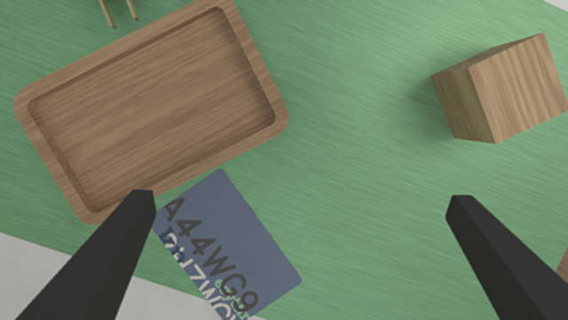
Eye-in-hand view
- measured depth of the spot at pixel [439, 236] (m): 0.228
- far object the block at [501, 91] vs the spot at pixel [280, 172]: spot at pixel [280, 172]
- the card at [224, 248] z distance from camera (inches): 8.7
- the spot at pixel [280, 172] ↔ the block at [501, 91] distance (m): 0.121
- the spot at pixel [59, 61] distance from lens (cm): 20.2
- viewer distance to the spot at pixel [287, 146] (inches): 8.5
